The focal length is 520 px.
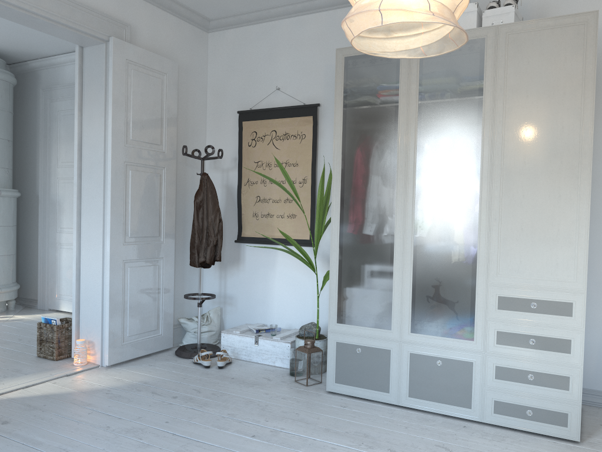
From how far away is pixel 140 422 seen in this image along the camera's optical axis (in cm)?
279

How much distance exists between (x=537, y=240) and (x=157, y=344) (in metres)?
2.90

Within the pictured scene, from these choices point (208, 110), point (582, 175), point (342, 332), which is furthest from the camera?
point (208, 110)

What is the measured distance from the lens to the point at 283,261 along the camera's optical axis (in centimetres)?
434

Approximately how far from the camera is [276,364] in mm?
3895

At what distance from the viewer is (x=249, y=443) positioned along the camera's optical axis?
8.40ft

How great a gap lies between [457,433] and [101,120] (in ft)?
10.1

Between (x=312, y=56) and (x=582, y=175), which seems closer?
(x=582, y=175)

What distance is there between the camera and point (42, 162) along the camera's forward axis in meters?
5.87

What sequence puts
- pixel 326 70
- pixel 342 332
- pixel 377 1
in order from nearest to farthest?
pixel 377 1 < pixel 342 332 < pixel 326 70

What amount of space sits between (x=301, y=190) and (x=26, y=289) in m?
3.91

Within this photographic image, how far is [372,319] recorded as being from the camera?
19.2ft

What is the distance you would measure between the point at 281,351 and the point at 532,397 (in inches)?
69.4

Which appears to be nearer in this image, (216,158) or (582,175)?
(582,175)

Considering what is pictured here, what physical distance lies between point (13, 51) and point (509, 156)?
526cm

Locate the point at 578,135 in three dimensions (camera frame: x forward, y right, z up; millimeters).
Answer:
(2631, 1402, 504)

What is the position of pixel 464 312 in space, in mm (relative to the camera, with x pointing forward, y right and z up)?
(5212, 1631, -771)

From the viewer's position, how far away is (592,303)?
3.26 meters

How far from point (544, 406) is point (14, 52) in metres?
5.96

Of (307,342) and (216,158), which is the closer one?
(307,342)

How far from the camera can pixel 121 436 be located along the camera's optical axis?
2603 mm

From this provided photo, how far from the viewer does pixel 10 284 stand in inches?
224

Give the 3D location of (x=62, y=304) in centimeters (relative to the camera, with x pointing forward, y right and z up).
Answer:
(576, -263, -76)
